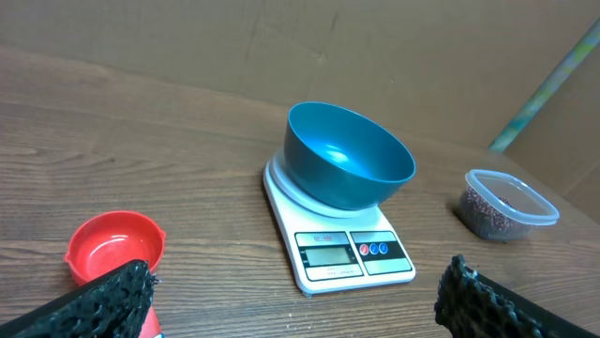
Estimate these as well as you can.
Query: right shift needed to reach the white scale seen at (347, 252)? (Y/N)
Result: Y
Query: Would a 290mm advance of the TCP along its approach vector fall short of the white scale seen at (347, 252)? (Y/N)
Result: N
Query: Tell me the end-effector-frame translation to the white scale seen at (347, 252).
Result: right: 51mm, then down: 155mm, then forward: 189mm
